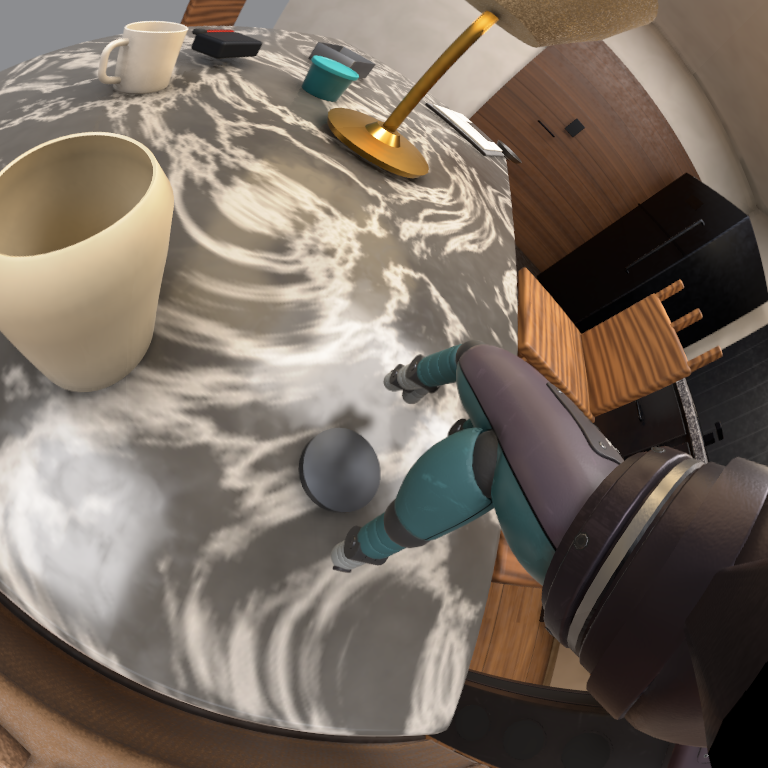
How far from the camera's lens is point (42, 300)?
6.4 cm

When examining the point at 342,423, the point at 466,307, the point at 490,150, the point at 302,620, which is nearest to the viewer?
the point at 302,620

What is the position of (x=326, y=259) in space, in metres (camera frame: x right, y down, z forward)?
(-0.053, -0.114, 0.283)

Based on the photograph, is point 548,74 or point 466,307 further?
point 548,74

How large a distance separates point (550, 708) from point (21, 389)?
586 millimetres

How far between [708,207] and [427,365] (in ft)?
9.057

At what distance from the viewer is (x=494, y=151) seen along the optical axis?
1.057 metres

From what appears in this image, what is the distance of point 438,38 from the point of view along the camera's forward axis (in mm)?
1599

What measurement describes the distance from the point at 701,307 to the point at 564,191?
158.9cm

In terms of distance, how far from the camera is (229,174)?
0.256m

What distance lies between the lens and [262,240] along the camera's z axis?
25.0 centimetres

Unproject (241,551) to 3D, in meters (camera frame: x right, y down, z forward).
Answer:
(-0.081, 0.095, 0.157)

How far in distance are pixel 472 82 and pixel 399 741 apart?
3.893 metres

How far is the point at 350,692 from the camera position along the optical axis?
0.146 meters

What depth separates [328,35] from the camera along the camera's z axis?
5.626 feet

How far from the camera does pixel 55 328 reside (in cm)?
7.6

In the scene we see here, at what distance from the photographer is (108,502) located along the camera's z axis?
0.406 feet

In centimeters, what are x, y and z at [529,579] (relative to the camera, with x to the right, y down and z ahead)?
(33.1, 44.5, 60.4)

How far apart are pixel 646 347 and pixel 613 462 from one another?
1386mm

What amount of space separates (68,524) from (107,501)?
29 mm

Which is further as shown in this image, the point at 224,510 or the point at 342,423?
the point at 342,423

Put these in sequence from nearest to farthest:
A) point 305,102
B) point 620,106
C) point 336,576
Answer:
point 336,576
point 305,102
point 620,106
